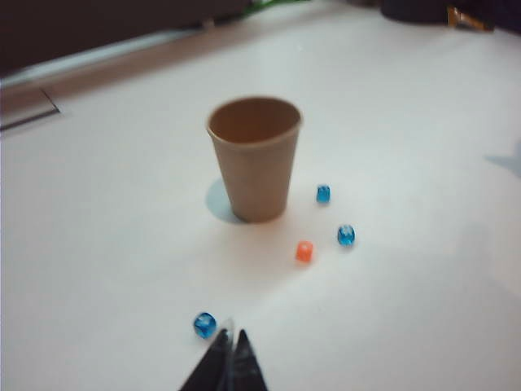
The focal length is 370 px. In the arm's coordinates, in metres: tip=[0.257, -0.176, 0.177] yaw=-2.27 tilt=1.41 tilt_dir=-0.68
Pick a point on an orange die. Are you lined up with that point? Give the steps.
Orange die: at (304, 248)
Spot straight below the gripper: below the image
Error right in the image ≈ 0.025 m
Error up in the image ≈ 0.152 m
Image right, in the arm's axes = (cos(yaw), sin(yaw)) = (cos(-2.27), sin(-2.27)) = (-0.644, -0.765)
Image up, in the arm's axes = (-sin(yaw), cos(yaw)) = (0.765, -0.644)
Move = error right × image right + error up × image up = 0.025 × (-0.644, -0.765) + 0.152 × (0.765, -0.644) = (0.100, -0.117) m
New position = tip + move = (0.257, -0.176) + (0.100, -0.117) = (0.357, -0.293) m
Length of the move = √(0.100² + (-0.117)²) = 0.154 m
Lined up (within 0.02 m)? 0.154 ≥ 0.02, so no
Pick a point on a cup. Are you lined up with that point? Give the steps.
Cup: at (254, 130)
Spot straight below the gripper: below the image
Error right in the image ≈ -0.011 m
Error up in the image ≈ 0.242 m
Image right, in the arm's axes = (cos(yaw), sin(yaw)) = (cos(-2.27), sin(-2.27)) = (-0.644, -0.765)
Image up, in the arm's axes = (-sin(yaw), cos(yaw)) = (0.765, -0.644)
Move = error right × image right + error up × image up = -0.011 × (-0.644, -0.765) + 0.242 × (0.765, -0.644) = (0.192, -0.147) m
New position = tip + move = (0.257, -0.176) + (0.192, -0.147) = (0.449, -0.323) m
Length of the move = √(0.192² + (-0.147)²) = 0.242 m
Lined up (within 0.02 m)? 0.242 ≥ 0.02, so no
